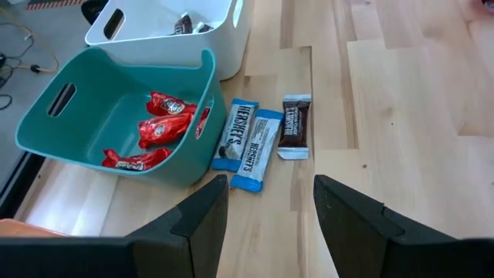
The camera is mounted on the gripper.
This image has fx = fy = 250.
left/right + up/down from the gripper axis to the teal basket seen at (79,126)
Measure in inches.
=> left by 8.9 / down by 1.3
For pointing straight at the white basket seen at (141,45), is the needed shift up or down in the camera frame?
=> up
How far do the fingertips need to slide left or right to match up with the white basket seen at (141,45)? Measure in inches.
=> left by 5.3
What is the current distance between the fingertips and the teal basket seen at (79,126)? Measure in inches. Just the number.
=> 12.1
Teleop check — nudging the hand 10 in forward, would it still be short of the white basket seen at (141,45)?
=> No
